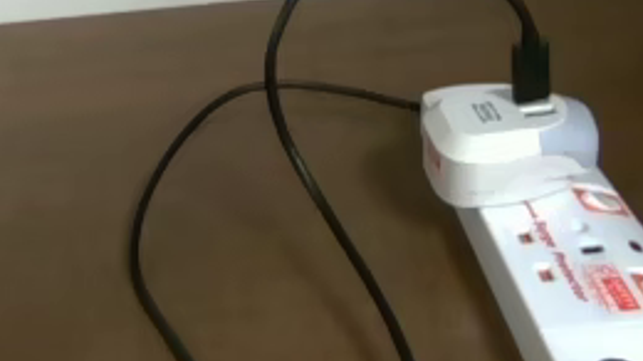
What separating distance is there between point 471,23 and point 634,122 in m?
0.147

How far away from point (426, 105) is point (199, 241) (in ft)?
0.406

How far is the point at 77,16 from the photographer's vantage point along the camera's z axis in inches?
23.33

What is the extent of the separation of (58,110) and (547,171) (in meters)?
0.289

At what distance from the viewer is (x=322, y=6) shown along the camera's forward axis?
59.7 cm

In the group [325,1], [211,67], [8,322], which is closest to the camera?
[8,322]

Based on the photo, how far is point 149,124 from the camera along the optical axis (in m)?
0.467

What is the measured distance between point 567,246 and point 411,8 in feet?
0.959

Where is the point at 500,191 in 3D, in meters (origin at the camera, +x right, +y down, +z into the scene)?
(0.074, 0.004, 0.358)

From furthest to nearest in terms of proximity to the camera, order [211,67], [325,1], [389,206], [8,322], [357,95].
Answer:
1. [325,1]
2. [211,67]
3. [357,95]
4. [389,206]
5. [8,322]

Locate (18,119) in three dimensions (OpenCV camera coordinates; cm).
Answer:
(-18.6, -3.6, 47.1)

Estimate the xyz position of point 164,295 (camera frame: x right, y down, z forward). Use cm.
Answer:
(-7.0, 5.0, 35.2)

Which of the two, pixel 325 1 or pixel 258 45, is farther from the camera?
pixel 325 1

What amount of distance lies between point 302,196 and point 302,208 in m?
0.011

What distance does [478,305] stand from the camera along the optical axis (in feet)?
1.147

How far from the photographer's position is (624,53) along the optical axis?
52.8cm

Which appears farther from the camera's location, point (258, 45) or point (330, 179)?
point (258, 45)

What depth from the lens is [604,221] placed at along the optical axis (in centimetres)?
35.4

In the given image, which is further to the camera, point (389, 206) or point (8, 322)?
point (389, 206)

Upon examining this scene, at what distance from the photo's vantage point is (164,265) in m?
0.368

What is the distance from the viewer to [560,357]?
0.297 metres

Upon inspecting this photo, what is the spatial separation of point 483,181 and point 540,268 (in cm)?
4.5

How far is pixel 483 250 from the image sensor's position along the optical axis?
0.357 metres
